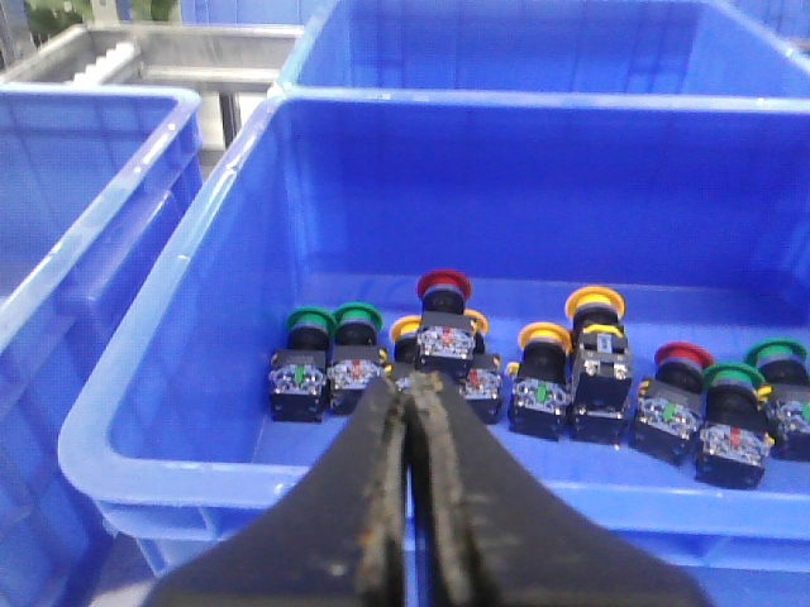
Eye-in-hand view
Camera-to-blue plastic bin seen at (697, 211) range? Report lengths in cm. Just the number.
47.2
